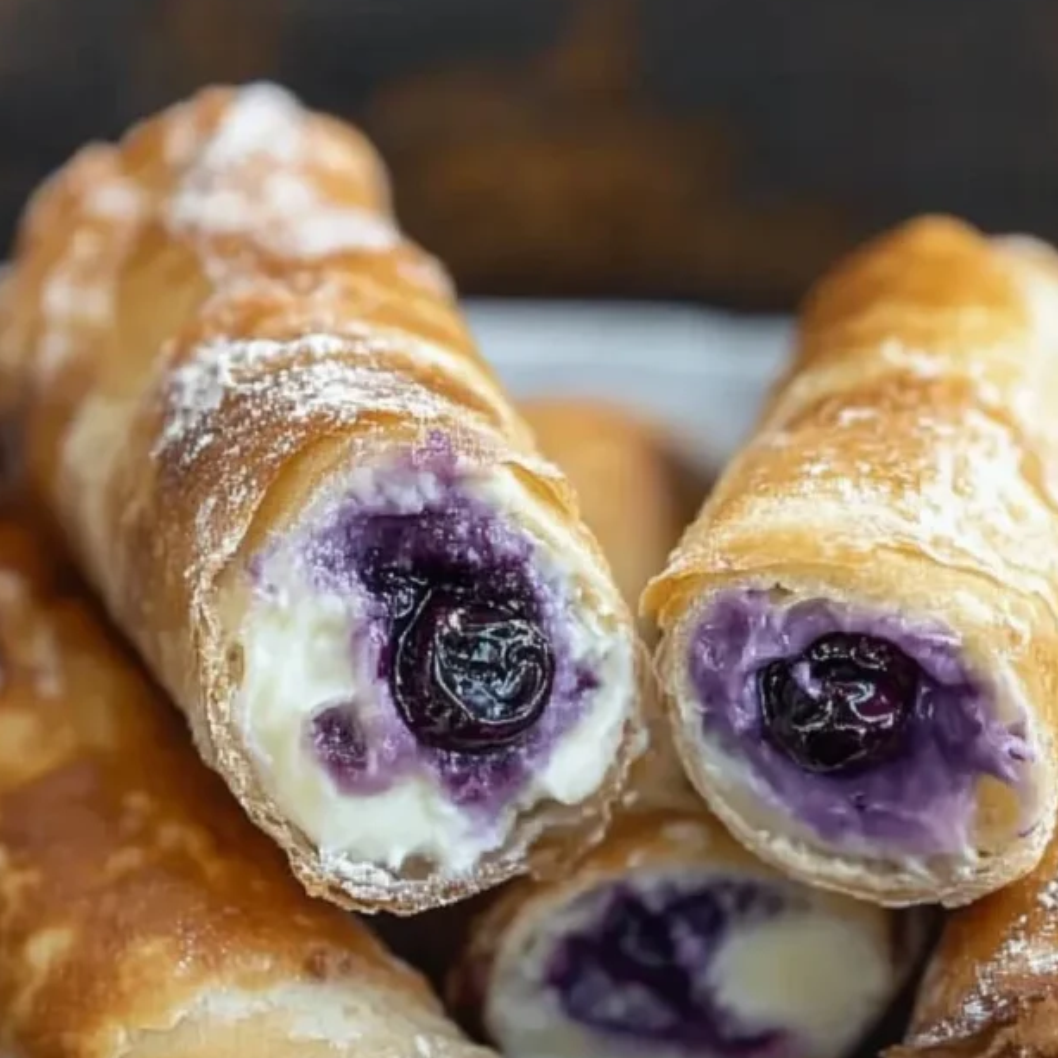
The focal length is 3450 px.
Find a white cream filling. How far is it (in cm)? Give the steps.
Location: (332, 673)
Edge pixels: (244, 677), (618, 744)
Size in pixels = sqrt((618 - 244)^2 + (744 - 677)^2) = 380 px
Actual size ≈ 3.1 cm
Depth = focal length * actual size / size in pixels = 3450 * 3.1 / 380 = 28.1 cm
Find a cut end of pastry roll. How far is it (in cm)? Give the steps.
Location: (423, 677)
Edge pixels: (403, 447), (440, 900)
Size in pixels = sqrt((440 - 403)^2 + (900 - 447)^2) = 455 px
Actual size ≈ 3.6 cm
Depth = focal length * actual size / size in pixels = 3450 * 3.6 / 455 = 27.3 cm
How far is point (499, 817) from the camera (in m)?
0.281
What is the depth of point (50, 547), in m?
0.333
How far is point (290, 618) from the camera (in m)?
0.276
